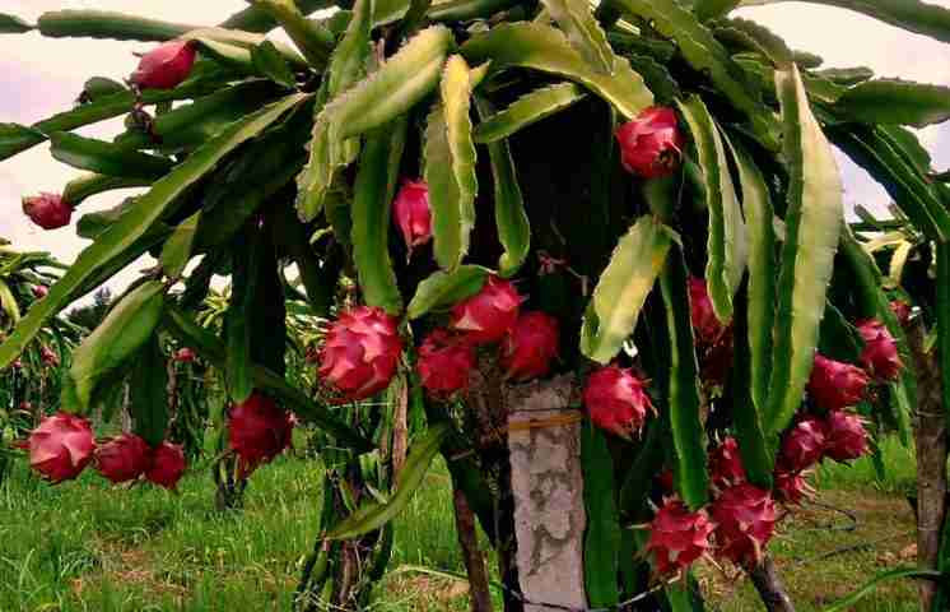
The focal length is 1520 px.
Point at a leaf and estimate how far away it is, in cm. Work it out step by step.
Pixel: (802, 249)
Endpoints: (785, 427), (797, 70)
Apparent span = √((797 - 785)² + (427 - 70)²) = 357 px
Real span ≈ 39.8 cm
Distance from the camera = focal length × real span / apparent span = 1520 × 39.8 / 357 = 169.5 cm
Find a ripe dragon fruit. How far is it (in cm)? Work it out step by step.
Pixel: (361, 353)
Endpoints: (340, 399), (380, 309)
Apparent span = √((380 - 340)² + (399 - 309)²) = 98 px
Real span ≈ 11.2 cm
Distance from the camera = focal length × real span / apparent span = 1520 × 11.2 / 98 = 173.7 cm
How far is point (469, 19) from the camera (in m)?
1.950
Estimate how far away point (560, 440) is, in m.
1.952
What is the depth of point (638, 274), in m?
1.711
